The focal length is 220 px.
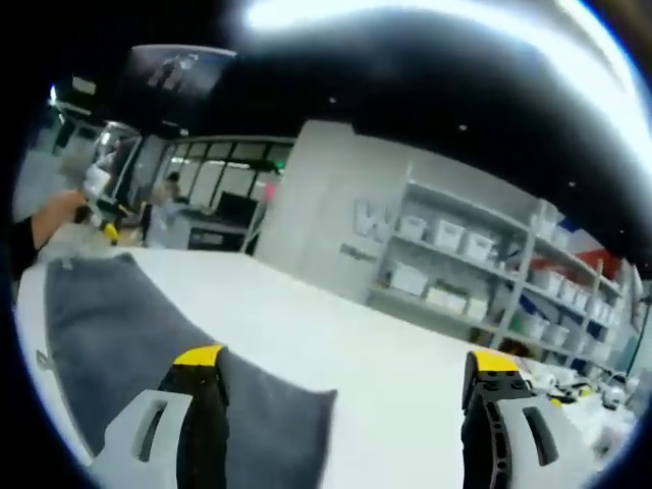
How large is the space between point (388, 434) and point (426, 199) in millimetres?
2407

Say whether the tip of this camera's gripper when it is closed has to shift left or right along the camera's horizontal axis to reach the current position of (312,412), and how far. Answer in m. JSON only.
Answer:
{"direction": "left", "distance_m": 0.053}

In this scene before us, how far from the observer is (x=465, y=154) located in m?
2.30

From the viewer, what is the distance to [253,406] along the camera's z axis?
0.23 metres

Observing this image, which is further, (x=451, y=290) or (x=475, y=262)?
(x=451, y=290)

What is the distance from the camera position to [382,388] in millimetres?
377

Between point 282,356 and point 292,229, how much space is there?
252.2cm

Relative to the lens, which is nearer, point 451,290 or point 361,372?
point 361,372

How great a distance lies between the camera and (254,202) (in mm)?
3368

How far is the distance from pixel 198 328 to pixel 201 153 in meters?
5.67

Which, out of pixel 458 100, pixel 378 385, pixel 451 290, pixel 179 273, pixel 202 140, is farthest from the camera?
pixel 202 140

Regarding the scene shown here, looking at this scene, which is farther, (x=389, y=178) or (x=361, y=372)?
(x=389, y=178)

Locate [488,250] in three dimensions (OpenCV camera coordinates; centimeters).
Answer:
(143.4, -3.9, 173.4)

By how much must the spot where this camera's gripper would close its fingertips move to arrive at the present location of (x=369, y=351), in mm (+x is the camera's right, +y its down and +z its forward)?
(67, 209, 411)

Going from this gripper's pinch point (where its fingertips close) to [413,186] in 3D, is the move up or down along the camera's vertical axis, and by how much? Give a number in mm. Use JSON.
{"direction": "up", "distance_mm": 745}

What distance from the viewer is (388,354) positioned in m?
0.56

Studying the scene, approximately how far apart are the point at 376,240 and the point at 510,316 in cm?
183.5

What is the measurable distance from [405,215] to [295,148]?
1.84 m

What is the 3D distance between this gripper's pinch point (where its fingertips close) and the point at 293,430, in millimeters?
210

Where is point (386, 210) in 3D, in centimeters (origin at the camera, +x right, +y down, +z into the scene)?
(58.7, -55.3, 265.0)

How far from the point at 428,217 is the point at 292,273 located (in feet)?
6.17

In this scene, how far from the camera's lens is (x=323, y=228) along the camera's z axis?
9.205 feet

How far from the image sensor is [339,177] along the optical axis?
9.108ft

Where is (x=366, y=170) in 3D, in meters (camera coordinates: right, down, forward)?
(0.348, -1.115, 2.719)

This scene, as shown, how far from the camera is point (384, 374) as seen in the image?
439 millimetres

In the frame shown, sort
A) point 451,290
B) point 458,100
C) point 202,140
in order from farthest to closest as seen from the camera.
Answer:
point 202,140, point 451,290, point 458,100

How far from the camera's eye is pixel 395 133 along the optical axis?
256.0 centimetres
